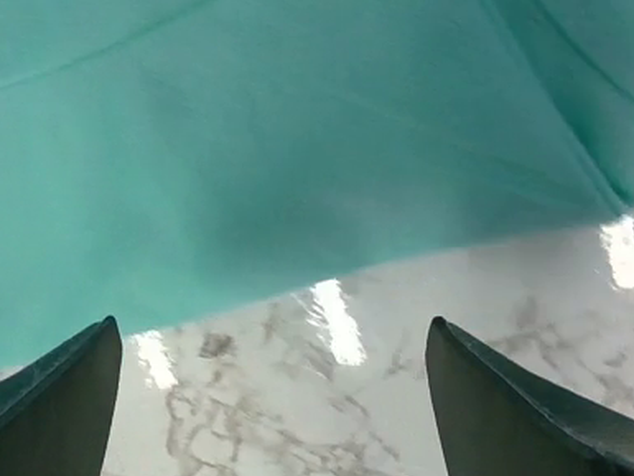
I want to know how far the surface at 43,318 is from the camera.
Its depth is about 21.6 centimetres.

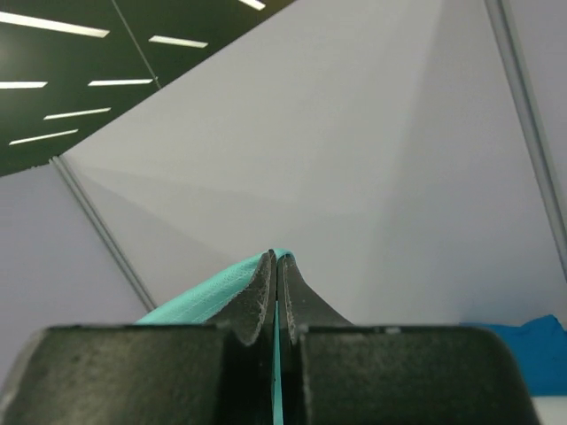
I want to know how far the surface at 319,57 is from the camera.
Its depth is about 78.0 centimetres.

